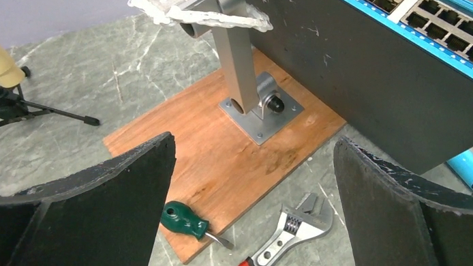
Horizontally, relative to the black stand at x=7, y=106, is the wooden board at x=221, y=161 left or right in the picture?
Right

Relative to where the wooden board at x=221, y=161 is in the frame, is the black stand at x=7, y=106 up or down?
Up

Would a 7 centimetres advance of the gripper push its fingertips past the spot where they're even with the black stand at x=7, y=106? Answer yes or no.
No

